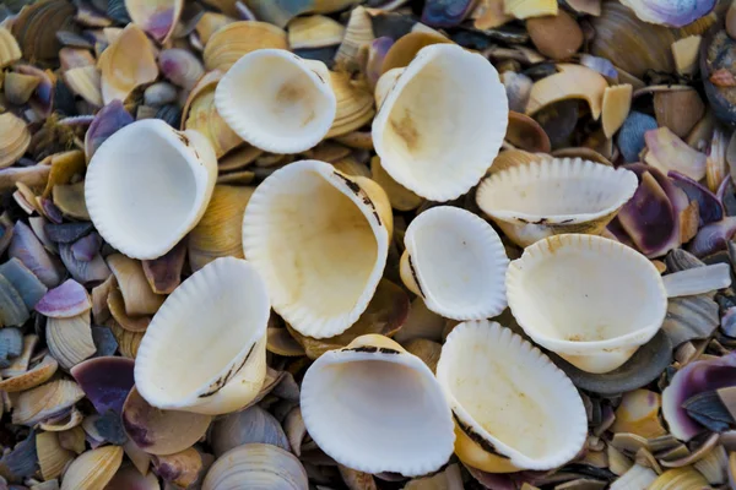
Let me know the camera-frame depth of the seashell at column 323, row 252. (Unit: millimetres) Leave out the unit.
223
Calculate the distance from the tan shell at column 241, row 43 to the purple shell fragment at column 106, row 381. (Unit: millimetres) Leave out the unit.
77
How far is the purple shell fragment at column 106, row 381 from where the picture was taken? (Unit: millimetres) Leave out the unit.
209
